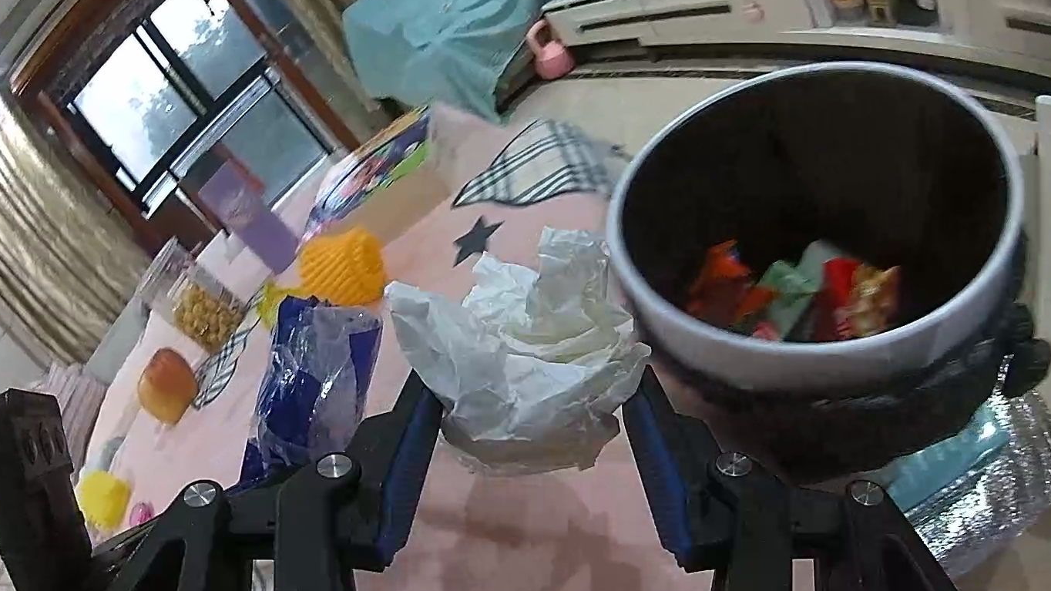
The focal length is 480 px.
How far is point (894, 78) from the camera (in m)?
0.186
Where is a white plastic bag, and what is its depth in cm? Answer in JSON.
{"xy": [533, 364], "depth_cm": 10.0}
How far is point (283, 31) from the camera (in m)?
2.306
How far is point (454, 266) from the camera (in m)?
0.347
